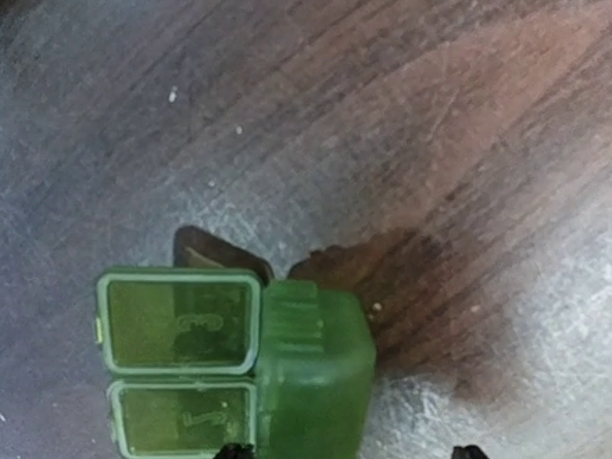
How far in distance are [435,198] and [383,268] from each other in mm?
20

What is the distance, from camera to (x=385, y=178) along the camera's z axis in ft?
0.328

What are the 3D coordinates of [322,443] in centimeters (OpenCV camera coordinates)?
(0.2, 3.8, 7.8)

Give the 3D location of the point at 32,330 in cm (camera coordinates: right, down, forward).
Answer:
(-9.7, 3.5, 14.3)

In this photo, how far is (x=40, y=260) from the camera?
5.30 inches

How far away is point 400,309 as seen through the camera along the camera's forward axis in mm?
105

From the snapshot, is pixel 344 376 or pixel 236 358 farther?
pixel 236 358

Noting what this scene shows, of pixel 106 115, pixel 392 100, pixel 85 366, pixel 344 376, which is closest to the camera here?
pixel 344 376

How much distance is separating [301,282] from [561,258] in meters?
0.058

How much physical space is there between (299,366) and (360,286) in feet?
0.119

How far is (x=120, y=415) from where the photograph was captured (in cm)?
11.0

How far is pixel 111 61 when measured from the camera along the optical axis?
0.370 ft

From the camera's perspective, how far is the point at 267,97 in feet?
0.339

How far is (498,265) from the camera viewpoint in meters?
0.097

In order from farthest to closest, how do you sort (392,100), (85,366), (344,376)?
(85,366), (392,100), (344,376)

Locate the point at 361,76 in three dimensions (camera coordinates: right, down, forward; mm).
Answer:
(12, -33, 97)

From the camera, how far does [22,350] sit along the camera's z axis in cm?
14.8

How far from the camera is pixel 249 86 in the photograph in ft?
0.342

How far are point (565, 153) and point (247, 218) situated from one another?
0.242ft

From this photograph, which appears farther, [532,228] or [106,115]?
[106,115]

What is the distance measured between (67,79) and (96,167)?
0.090 feet

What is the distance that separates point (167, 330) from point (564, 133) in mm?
100
